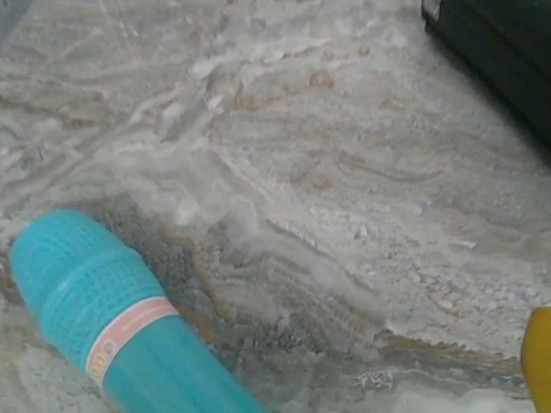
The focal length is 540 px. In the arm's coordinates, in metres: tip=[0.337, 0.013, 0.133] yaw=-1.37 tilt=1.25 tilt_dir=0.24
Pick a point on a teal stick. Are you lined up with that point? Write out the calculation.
Teal stick: pixel (138, 345)
Spot straight below the gripper: below the picture
Offset right in the picture ~ -0.046 m
Offset up in the picture ~ 0.038 m
Picture right, in the arm's axes = (cos(yaw), sin(yaw)) = (cos(-1.37), sin(-1.37)) = (0.199, -0.980)
Picture up, in the arm's axes = (-sin(yaw), cos(yaw)) = (0.980, 0.199)
Move = offset right * picture right + offset up * picture up = -0.046 * (0.199, -0.980) + 0.038 * (0.980, 0.199) = (0.028, 0.053) m
Target = tip + move = (0.337, 0.013) + (0.028, 0.053) = (0.365, 0.066) m
Length of the move = sqrt(0.028**2 + 0.053**2) = 0.060 m
Lined up (within 0.02 m)? 0.060 >= 0.02, so no
